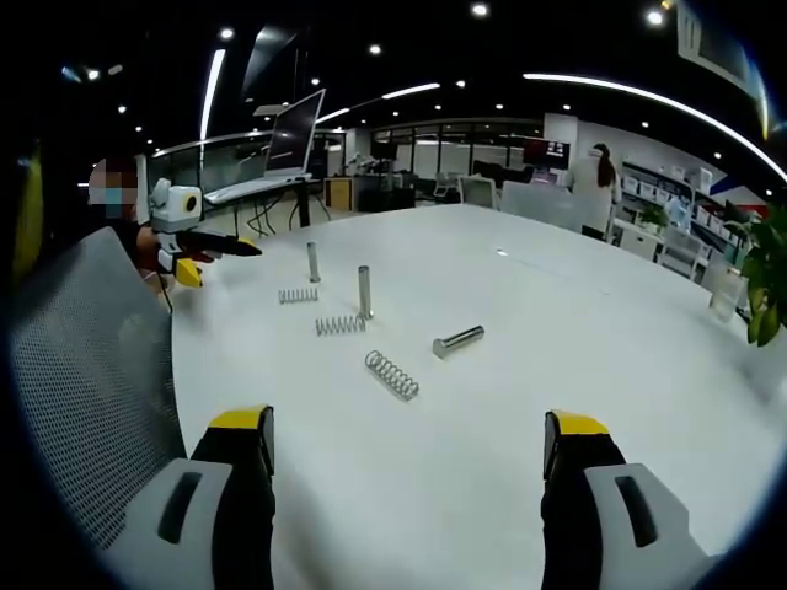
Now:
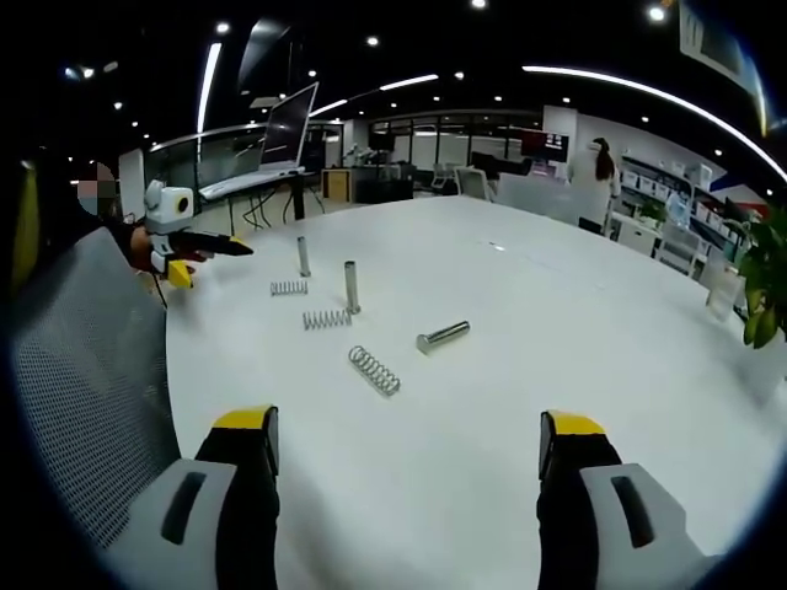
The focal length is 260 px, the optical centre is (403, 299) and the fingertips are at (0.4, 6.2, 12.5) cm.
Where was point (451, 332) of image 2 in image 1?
[466, 336]
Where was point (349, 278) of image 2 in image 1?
[363, 283]
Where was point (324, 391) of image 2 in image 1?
[339, 396]
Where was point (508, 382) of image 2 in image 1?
[521, 386]
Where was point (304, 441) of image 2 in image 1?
[306, 445]
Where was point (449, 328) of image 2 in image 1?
[463, 333]
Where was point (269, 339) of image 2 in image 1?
[280, 345]
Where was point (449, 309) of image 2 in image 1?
[461, 314]
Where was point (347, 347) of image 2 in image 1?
[363, 352]
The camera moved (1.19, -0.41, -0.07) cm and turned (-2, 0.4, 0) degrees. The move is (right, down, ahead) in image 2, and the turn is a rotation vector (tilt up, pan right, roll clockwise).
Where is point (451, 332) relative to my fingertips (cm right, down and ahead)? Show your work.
Match in image 1: (466, 336)
Lens distortion: small
With the camera's turn undone = (466, 336) rotated by (2, -0.4, 0) degrees = (464, 327)
Shift in x = 464 − 451 = 13 px
Pixels from centre = 464 − 403 = 61 px
Depth = (focal length × move right − pixels from centre × move ahead) / shift = (260 × 1.19 − 61 × (-0.07)) / 13 = (309.4 − (-4.27)) / 13 = 313.67 / 13 = 24.1 cm
Right of the camera = (x − centre x) × depth / focal length = (451 − 403) × 24.1 / 260 = 4.4 cm
Down from the camera = (y − centre y) × depth / focal length = (332 − 299) × 24.1 / 260 = 3.1 cm
From the fingertips = (right, down, depth) − fingertips = (4.4, 3.1, 24.1) − (0.4, 6.2, 12.5) = (4.0, -3.1, 11.6) cm
Would closing now pinch that exact spot? no
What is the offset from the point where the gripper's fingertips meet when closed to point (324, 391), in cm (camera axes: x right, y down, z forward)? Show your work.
Match in image 1: (339, 396)
Lens distortion: too large to triangulate
Depth ≈ 19.2 cm
Right of the camera ≈ -6.4 cm
Down from the camera ≈ 7.4 cm
From the fingertips = (right, down, depth) − fingertips = (-6.4, 7.4, 19.2) − (0.4, 6.2, 12.5) = (-6.8, 1.2, 6.7) cm
Would closing now pinch that exact spot? no
